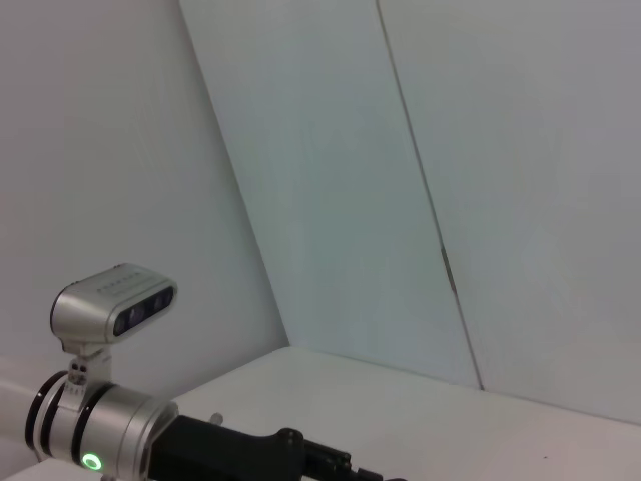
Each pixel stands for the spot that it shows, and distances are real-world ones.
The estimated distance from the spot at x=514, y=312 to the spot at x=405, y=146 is 17.4 centimeters.
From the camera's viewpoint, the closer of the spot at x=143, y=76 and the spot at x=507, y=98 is the spot at x=507, y=98.
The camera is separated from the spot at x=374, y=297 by 65.8 centimeters.
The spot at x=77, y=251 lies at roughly 75.5 centimeters from the camera.
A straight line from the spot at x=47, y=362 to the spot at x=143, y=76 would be 37.7 centimeters long.
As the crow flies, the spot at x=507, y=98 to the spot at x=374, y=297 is 27.6 centimeters.
